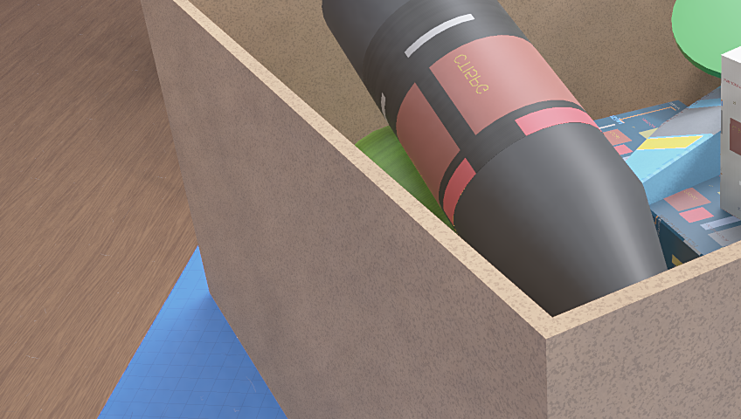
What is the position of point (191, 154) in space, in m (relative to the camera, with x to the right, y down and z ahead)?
(-0.077, -0.024, 0.419)

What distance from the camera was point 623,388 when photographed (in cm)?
18.4

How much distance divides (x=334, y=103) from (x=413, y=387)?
0.827 ft

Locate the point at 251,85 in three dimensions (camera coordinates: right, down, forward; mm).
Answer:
(-36, -38, 294)

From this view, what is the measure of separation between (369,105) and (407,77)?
0.142m

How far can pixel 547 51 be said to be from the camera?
1.700ft

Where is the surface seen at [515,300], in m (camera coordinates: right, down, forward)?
(0.027, 0.017, 0.179)

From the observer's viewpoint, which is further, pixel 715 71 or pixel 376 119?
pixel 376 119

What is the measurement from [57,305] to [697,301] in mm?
2041

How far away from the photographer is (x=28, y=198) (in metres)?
2.517

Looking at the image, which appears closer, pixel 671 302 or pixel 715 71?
pixel 671 302

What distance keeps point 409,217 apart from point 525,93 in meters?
0.126

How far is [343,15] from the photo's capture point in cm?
37.4

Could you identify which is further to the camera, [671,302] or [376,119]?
[376,119]

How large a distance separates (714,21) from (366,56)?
18.6 centimetres

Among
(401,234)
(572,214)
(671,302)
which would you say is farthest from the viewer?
(572,214)

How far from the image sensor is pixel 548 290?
0.299m

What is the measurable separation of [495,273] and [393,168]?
194 mm

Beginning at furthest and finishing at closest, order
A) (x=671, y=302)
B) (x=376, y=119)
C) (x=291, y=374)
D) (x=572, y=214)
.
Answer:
(x=376, y=119)
(x=291, y=374)
(x=572, y=214)
(x=671, y=302)

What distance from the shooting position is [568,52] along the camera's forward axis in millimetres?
525

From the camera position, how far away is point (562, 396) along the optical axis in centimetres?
17.7

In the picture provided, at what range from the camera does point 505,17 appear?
1.160 feet

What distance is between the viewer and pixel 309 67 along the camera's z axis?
18.13 inches
